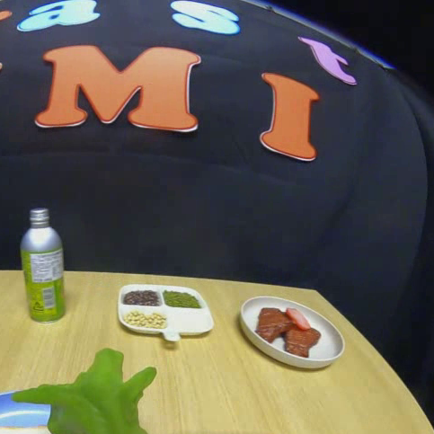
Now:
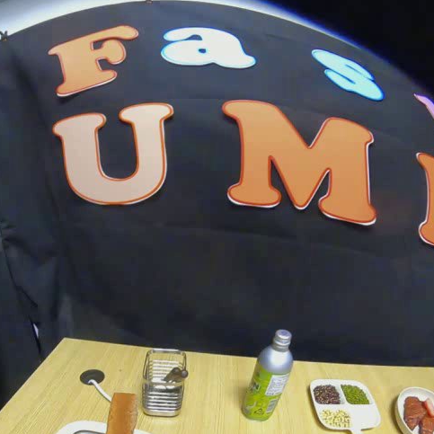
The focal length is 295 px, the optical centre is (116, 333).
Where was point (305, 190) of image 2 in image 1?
[113, 107]
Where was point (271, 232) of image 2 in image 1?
[84, 148]
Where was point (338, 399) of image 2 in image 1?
[155, 302]
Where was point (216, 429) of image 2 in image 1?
out of view
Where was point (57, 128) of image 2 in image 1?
out of view
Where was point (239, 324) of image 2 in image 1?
hidden
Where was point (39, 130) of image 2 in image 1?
out of view
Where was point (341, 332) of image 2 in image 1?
[176, 244]
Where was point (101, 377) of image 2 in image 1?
out of view
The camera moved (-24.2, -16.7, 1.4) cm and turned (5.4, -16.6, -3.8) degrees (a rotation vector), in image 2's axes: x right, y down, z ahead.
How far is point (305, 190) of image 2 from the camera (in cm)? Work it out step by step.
Match in image 1: (113, 107)
Lens distortion: too large to triangulate
Estimated depth ≈ 47.6 cm
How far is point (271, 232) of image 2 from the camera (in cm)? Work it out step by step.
Match in image 1: (84, 148)
Lens distortion: too large to triangulate
Estimated depth ≈ 57.4 cm
